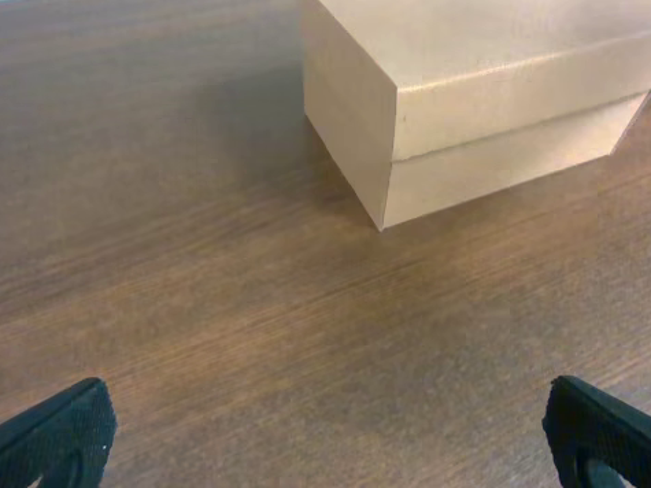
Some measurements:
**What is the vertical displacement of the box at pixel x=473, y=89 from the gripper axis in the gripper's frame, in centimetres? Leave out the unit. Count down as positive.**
-4.4

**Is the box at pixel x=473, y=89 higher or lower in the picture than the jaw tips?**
higher

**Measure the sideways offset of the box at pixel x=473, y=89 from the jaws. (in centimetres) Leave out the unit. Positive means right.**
6.7

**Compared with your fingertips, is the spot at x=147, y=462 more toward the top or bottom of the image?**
bottom

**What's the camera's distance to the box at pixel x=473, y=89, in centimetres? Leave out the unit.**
21.3

